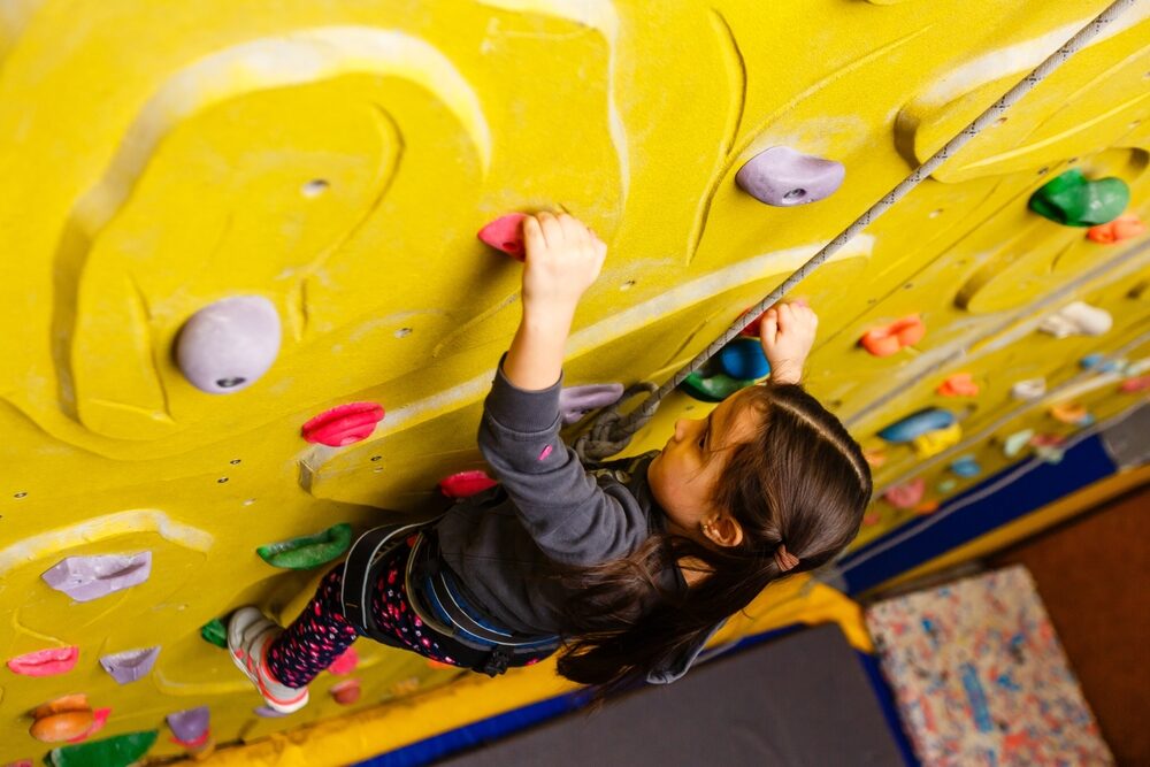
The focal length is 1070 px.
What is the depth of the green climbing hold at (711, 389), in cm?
105.6
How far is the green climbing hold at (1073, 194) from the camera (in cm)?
102.5
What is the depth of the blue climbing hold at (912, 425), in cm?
154.8
